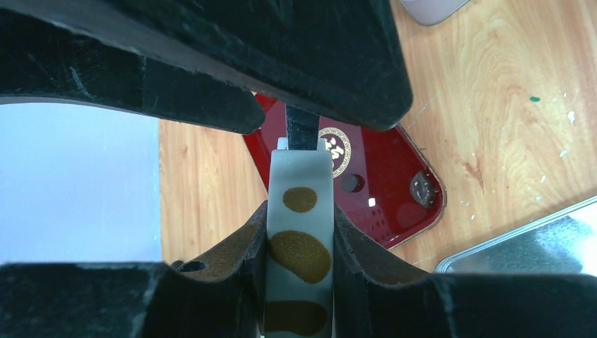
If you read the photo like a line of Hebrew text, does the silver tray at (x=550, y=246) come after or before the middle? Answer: before
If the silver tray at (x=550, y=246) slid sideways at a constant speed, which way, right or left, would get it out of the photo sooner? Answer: right
